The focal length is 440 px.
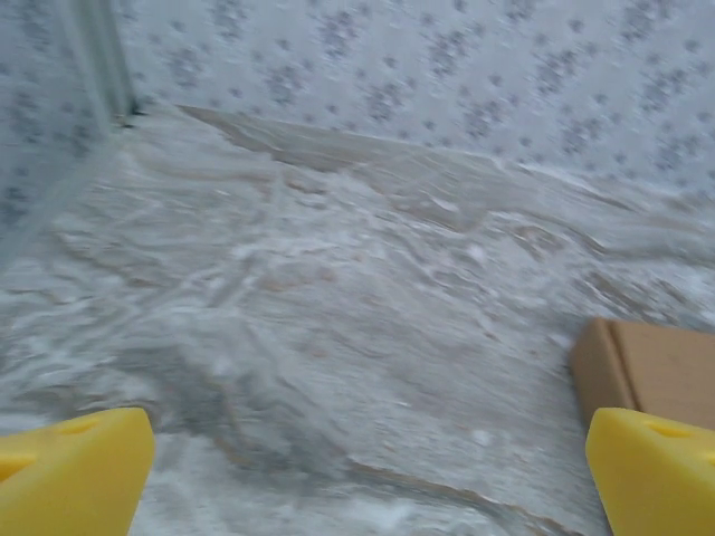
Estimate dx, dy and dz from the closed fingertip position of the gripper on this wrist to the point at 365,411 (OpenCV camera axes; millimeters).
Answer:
(1, 58, 191)

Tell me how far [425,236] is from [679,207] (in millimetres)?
316

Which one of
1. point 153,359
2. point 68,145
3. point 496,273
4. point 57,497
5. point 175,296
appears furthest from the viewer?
point 68,145

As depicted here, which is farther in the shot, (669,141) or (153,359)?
(669,141)

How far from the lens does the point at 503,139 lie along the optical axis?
0.52 metres

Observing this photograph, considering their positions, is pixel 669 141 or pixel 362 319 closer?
pixel 362 319

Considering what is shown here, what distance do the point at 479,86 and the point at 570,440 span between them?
36.7 cm

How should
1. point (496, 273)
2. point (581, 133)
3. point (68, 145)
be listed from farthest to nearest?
point (581, 133), point (68, 145), point (496, 273)

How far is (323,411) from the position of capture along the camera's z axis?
11.06 inches

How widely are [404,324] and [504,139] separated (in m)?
0.30

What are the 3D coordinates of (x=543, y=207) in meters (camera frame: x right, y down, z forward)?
(0.190, -0.065, 0.460)

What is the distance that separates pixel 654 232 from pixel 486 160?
0.19m

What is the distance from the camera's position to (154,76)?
51.1 cm

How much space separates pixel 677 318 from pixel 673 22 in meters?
0.28

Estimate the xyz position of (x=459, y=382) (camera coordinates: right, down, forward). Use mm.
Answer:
(68, 80, 307)

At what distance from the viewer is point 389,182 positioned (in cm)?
45.5

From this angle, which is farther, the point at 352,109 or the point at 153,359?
the point at 352,109

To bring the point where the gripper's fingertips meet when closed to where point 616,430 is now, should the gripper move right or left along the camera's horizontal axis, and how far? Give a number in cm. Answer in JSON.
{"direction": "right", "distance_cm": 4.7}

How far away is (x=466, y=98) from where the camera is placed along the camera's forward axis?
1.605ft

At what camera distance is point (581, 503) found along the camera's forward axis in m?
0.26

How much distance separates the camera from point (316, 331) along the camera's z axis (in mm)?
322

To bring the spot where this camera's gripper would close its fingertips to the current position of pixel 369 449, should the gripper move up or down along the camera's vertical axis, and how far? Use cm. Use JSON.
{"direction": "down", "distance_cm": 7.6}

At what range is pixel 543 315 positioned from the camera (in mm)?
359

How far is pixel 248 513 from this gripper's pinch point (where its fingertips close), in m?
0.18

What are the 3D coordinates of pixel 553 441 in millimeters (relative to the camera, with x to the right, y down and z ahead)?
(125, 114, 285)

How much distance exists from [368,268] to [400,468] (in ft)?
0.53

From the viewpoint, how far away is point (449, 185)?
1.525 ft
